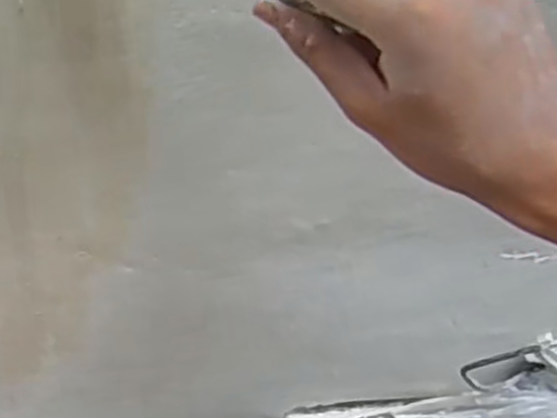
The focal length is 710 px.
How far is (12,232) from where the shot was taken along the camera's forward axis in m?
0.480

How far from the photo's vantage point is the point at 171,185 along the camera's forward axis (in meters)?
0.472

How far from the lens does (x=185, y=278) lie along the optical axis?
1.791ft

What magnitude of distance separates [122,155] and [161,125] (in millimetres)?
34

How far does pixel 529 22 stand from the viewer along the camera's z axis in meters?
0.290

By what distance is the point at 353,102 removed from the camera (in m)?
0.294

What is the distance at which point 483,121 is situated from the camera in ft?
0.908

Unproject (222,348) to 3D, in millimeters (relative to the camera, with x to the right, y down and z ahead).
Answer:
(-52, 120, 628)

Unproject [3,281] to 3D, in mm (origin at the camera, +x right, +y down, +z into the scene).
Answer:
(-208, 56, 515)

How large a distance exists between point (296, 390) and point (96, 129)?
14.60 inches

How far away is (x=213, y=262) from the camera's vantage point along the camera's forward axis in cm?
54.1

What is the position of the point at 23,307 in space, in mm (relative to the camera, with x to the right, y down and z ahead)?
(-200, 78, 536)

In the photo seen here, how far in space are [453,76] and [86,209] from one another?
0.285 m

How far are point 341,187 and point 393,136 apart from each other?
0.683 feet

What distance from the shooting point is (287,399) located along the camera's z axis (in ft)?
2.332

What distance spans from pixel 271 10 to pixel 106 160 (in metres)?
0.192

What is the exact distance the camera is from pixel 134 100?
417 millimetres
